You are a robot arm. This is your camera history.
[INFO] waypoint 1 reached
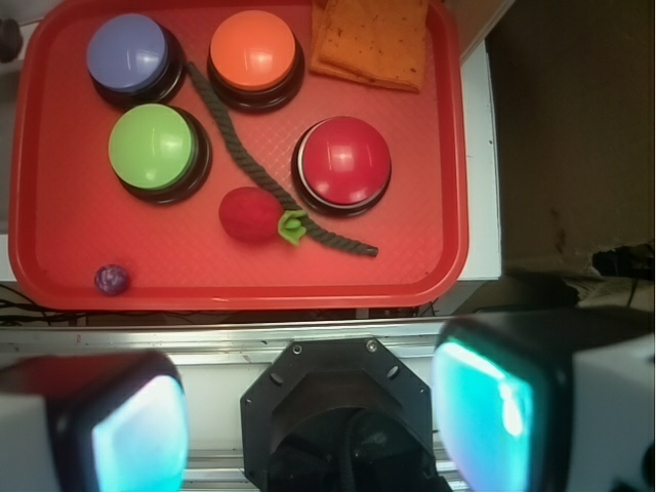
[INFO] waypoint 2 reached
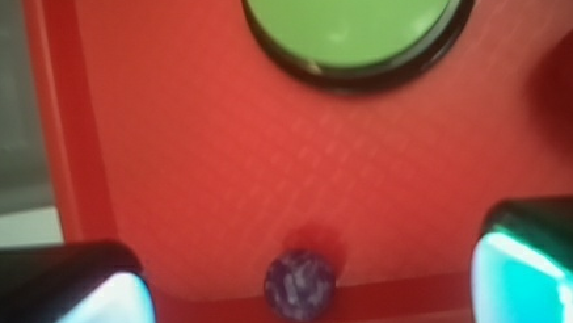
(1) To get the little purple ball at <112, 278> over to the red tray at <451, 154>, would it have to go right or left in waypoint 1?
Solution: right
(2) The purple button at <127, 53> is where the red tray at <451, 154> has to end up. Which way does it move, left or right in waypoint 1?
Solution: left
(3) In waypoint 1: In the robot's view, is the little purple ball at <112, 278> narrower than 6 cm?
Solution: yes
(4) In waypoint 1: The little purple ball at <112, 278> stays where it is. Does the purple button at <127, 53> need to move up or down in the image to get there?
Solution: down
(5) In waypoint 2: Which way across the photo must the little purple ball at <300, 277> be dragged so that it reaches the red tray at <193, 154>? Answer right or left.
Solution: left
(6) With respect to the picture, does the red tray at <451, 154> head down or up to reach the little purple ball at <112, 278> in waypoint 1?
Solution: down
